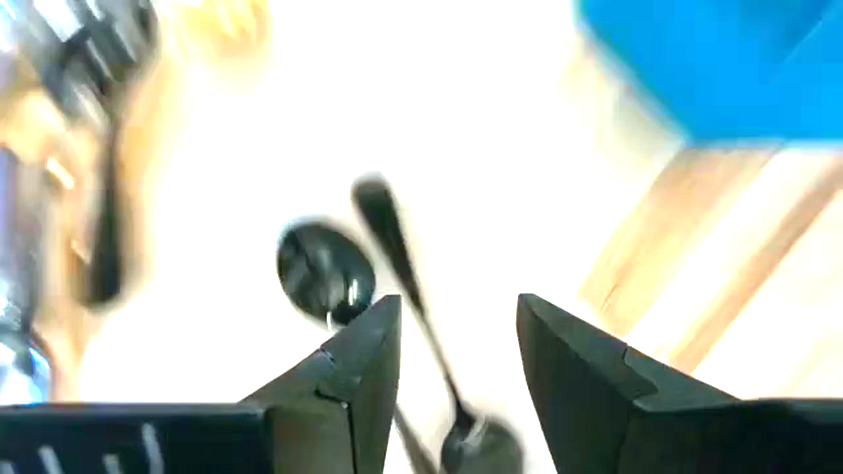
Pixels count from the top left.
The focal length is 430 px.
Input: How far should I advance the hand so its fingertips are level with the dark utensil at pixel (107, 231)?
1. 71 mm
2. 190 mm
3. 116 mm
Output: 1.
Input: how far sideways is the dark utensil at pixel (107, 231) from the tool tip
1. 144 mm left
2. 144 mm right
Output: 1.
